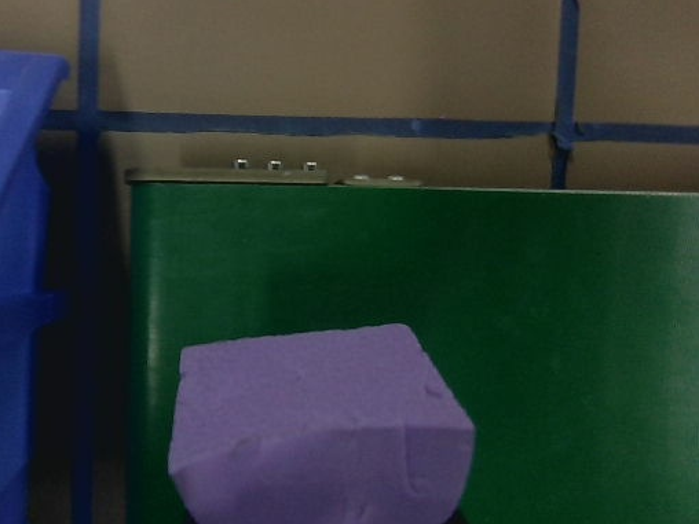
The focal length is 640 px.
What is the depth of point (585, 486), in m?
0.262
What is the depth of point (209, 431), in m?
0.122
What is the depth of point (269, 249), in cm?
25.1
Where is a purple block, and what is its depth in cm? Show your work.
Location: (322, 444)
Edges: (169, 468), (468, 468)
Apparent size = 468 - 169 = 299 px
Real size: about 5.6 cm
Distance from the camera = focal length * real size / apparent size = 640 * 5.6 / 299 = 12.0 cm
